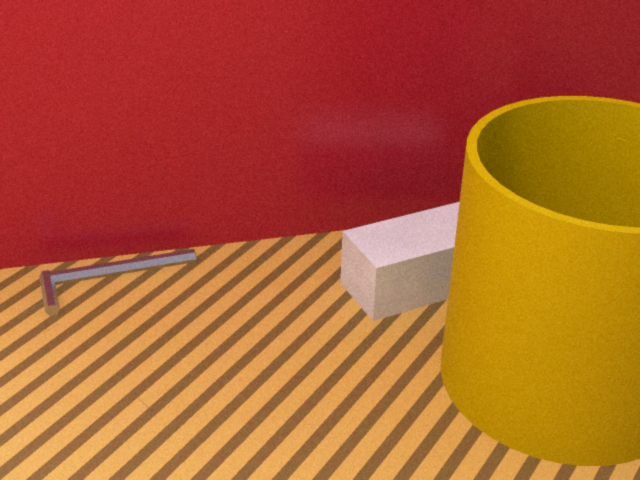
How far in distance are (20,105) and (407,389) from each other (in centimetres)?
16.6

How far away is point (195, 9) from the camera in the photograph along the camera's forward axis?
0.343 meters

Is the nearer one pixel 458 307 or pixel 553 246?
pixel 553 246

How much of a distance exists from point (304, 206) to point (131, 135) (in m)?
0.076

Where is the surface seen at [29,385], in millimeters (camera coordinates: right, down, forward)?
(-95, 48, 327)

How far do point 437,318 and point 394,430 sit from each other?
2.39 inches

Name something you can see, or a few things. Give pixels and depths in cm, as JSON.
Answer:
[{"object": "block", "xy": [400, 261], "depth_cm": 35.0}, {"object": "hex key", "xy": [105, 271], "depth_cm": 37.6}]

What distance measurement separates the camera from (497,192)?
0.273m

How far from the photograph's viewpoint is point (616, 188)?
1.101 ft

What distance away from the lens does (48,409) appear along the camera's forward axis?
1.041 ft

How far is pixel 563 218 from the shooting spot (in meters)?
0.261

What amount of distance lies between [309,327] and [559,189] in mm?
100

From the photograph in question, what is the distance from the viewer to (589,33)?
0.386 metres

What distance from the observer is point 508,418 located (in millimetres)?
303

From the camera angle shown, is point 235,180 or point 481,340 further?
point 235,180

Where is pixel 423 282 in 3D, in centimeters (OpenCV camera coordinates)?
(3.8, 1.5, 36.1)

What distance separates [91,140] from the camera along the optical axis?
36.0 cm

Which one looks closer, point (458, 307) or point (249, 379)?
point (458, 307)
